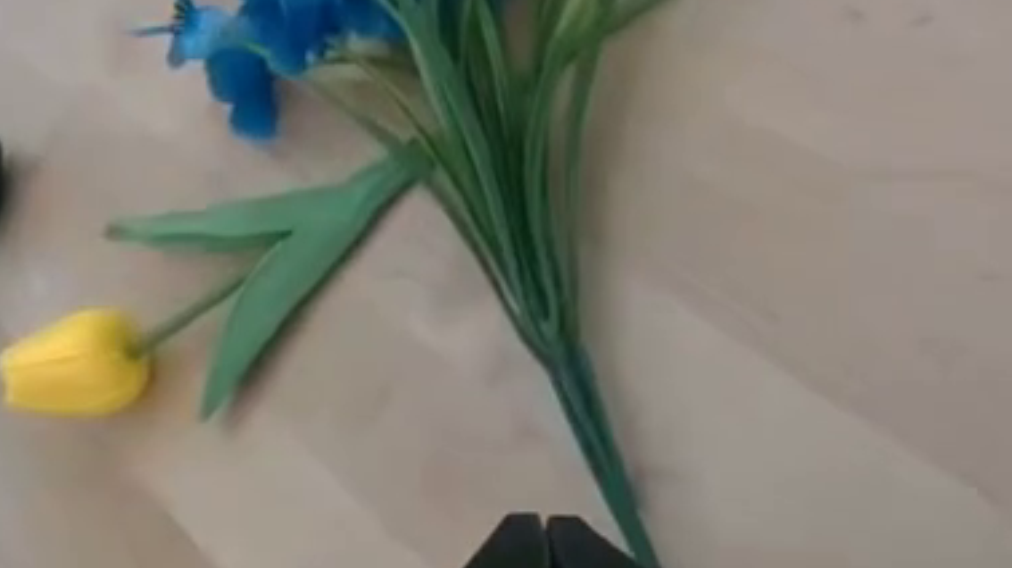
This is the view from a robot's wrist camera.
Q: To slide the yellow bud away from the centre of the photo, which side of it should you push on, left or right?
A: Right.
Q: If you were moving the yellow bud instead, would you move it left or right, as the camera sees it, to put it dead centre?
A: Right.
